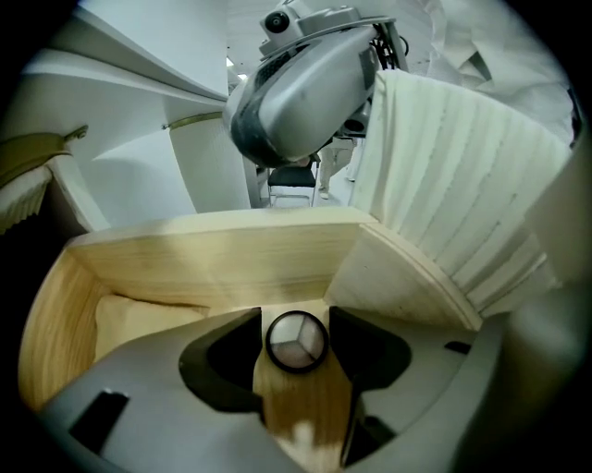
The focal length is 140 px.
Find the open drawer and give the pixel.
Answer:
(214,259)

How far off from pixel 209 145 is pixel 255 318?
60.3cm

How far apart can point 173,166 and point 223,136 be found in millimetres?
236

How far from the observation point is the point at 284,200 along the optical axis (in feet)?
6.156

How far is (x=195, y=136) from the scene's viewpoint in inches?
14.24

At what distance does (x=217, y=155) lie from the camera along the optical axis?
45.8cm

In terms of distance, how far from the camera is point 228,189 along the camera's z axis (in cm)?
59.1

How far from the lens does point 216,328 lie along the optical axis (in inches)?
1.87

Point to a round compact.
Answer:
(296, 341)

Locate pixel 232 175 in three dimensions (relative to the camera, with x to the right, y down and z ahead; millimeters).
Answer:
(-288, -292, 568)

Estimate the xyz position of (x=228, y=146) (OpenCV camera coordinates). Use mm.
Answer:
(-273, -373, 466)

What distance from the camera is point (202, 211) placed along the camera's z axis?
59.0 centimetres

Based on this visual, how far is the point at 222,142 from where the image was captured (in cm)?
43.8

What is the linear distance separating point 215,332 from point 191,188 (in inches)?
26.38

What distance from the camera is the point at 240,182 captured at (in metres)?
0.645
